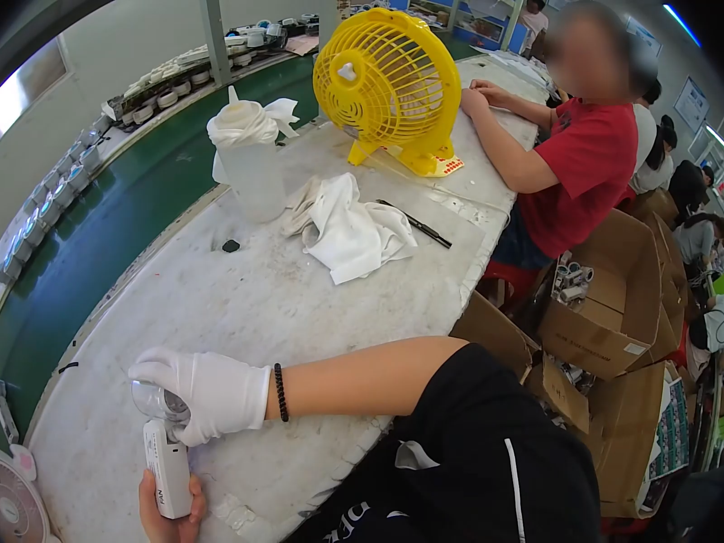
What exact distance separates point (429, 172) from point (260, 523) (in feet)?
1.85

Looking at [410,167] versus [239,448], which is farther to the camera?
[410,167]

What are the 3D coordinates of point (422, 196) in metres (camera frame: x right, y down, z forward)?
(0.100, -0.123, 0.437)

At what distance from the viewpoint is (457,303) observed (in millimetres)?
342

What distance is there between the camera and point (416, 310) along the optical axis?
33.5 centimetres

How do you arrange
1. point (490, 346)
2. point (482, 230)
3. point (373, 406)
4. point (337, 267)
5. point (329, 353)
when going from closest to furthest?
point (373, 406)
point (329, 353)
point (337, 267)
point (482, 230)
point (490, 346)

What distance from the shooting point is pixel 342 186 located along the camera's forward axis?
35.6cm

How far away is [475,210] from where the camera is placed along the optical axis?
439 mm

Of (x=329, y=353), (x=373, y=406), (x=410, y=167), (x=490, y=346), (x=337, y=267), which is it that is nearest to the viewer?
(x=373, y=406)

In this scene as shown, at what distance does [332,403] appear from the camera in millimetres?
231

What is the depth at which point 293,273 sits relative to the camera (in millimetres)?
347

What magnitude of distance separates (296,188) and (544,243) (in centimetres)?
68.4

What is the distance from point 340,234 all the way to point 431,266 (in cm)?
12.6

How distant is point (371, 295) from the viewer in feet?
1.12

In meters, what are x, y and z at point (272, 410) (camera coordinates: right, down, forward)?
(-0.080, 0.126, 0.219)

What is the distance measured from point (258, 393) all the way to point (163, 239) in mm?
314

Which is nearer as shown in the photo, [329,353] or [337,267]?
[329,353]

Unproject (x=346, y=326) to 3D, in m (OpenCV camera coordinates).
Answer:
(-0.018, 0.065, 0.323)

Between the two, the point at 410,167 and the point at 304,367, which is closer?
the point at 304,367

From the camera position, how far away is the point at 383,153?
48.8 cm

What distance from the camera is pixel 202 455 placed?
22.6cm

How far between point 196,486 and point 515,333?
82.9 centimetres

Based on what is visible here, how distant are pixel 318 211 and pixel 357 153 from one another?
16.9cm
